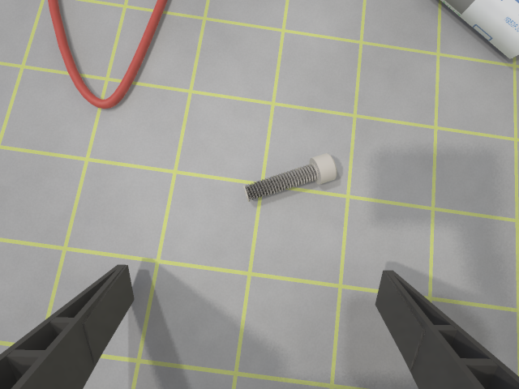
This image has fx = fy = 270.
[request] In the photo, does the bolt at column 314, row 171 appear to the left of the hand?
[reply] No.
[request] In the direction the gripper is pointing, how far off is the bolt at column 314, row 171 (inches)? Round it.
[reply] Approximately 1 inch.
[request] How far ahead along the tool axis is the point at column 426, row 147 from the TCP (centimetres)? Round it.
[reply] Approximately 4 centimetres.
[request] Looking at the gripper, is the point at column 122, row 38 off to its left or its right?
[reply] Left.
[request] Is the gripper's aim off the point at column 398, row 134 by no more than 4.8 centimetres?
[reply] No.
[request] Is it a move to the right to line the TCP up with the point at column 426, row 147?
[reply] Yes.
